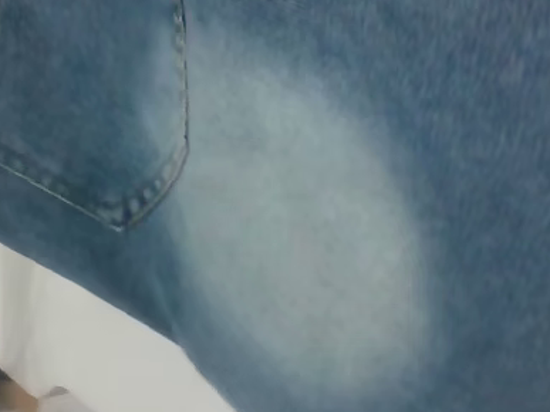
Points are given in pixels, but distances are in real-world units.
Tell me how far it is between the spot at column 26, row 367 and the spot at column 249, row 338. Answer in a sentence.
I get 11.9 inches.
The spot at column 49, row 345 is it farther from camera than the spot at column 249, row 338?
yep
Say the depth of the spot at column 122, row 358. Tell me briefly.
About 17.1 inches.
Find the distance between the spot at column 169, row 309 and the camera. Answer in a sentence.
The spot at column 169, row 309 sits about 13.7 inches away.
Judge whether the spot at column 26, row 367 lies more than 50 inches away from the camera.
nope
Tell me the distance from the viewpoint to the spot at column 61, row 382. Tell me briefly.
Approximately 20.0 inches.
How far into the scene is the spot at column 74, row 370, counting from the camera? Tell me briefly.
19.3 inches or so.
